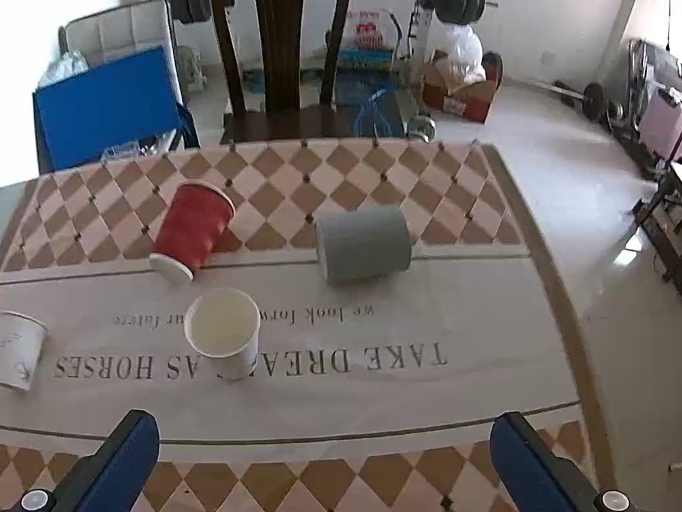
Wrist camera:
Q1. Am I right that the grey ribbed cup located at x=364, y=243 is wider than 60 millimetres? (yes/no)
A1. yes

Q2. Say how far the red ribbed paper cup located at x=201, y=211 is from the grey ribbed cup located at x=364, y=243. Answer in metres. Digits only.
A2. 0.205

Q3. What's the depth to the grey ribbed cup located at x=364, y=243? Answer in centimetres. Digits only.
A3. 45.2

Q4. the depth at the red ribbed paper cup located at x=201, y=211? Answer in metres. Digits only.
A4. 0.478

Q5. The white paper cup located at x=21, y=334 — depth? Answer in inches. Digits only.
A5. 15.5

